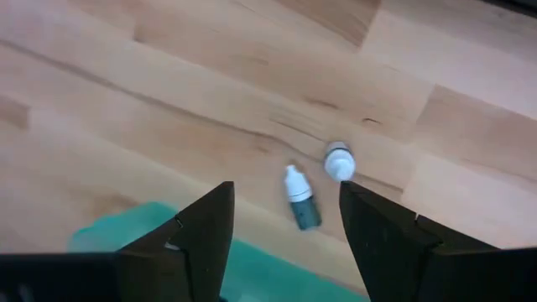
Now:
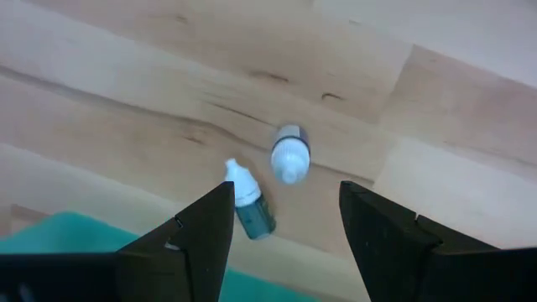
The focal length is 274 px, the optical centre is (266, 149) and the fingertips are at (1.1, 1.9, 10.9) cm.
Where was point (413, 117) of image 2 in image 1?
[436, 139]
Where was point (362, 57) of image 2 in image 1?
[395, 92]
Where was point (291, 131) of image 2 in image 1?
[339, 145]
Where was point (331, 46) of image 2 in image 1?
[371, 83]
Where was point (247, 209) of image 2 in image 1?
[301, 204]
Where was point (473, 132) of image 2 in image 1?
[484, 152]
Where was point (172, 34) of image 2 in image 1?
[249, 70]
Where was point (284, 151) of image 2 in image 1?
[334, 160]
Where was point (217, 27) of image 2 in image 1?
[284, 66]
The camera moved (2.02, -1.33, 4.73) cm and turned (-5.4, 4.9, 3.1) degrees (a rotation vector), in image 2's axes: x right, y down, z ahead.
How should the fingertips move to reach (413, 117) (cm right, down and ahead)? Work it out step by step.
Same point in image 1: (436, 139)
Lens distortion: small, but the point shifts too little to triangulate reliably
Depth by eye ~ 14.4 cm
Right of the camera = (x - centre x) * depth / focal length = (413 - 266) * 14.4 / 274 = 7.7 cm
Down from the camera = (y - centre y) * depth / focal length = (117 - 149) * 14.4 / 274 = -1.7 cm
Offset = (right, down, depth) - fingertips = (7.7, -1.7, 14.4) - (1.1, 1.9, 10.9) = (6.6, -3.6, 3.5) cm
Between the fingers? no
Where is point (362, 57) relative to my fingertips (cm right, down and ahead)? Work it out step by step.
Same point in image 1: (395, 92)
Lens distortion: small
Corrected for the turn = (395, 92) rotated by (5.4, -4.9, -3.1) degrees = (366, 61)
Disparity in x = 366 - 362 = 4 px, too small to triangulate
Depth by eye ~ 13.7 cm
Right of the camera = (x - centre x) * depth / focal length = (362 - 266) * 13.7 / 274 = 4.8 cm
Down from the camera = (y - centre y) * depth / focal length = (57 - 149) * 13.7 / 274 = -4.6 cm
Offset = (right, down, depth) - fingertips = (4.8, -4.6, 13.7) - (1.1, 1.9, 10.9) = (3.7, -6.5, 2.8) cm
Between the fingers? no
